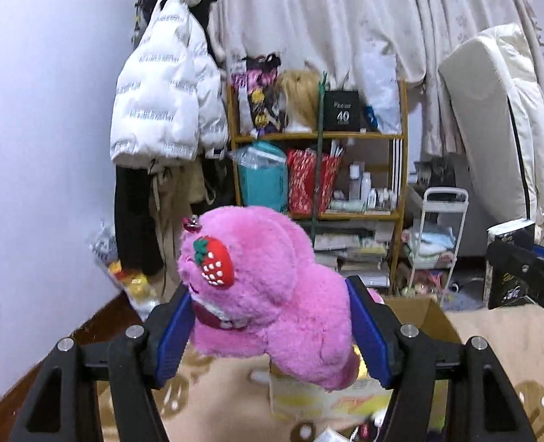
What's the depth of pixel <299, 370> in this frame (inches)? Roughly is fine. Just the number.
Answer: 4
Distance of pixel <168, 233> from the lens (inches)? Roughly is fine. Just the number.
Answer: 40
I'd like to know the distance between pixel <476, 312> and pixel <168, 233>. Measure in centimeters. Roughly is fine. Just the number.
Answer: 109
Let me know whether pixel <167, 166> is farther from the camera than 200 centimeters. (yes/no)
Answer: no
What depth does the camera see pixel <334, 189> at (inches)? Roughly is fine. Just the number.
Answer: 45
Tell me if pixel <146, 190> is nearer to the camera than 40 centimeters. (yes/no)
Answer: no
